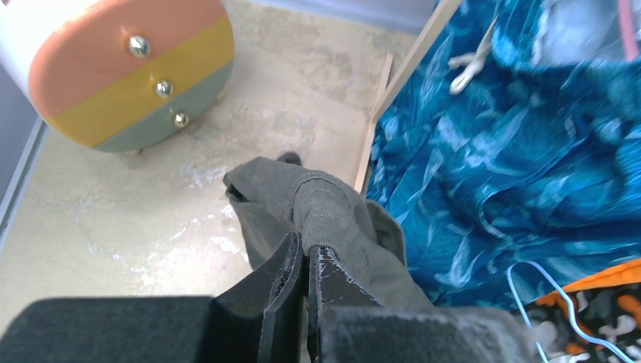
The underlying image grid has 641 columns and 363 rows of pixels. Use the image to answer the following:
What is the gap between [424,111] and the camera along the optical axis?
1.495 feet

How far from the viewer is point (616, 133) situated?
0.686 ft

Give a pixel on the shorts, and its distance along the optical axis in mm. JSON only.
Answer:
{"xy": [326, 207], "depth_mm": 139}

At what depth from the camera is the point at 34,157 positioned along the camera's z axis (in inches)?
19.00

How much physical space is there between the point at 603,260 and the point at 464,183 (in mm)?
128

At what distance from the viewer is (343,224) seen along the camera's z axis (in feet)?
0.445

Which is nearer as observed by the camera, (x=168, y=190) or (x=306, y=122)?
(x=168, y=190)

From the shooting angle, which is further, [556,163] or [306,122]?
[306,122]

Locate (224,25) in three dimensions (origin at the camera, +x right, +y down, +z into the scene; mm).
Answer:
(-116, -188, 399)

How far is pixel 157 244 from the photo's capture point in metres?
0.468

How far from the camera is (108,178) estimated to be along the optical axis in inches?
19.08

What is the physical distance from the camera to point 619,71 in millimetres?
196

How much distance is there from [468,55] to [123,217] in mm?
499

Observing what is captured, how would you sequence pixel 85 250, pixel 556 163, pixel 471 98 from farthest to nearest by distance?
pixel 85 250 > pixel 471 98 > pixel 556 163

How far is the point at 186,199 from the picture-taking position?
491 mm

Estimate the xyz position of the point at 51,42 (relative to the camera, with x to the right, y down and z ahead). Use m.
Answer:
(-0.224, -0.115, 0.277)

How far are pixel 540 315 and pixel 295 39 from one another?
581 millimetres

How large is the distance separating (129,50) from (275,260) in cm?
31.9
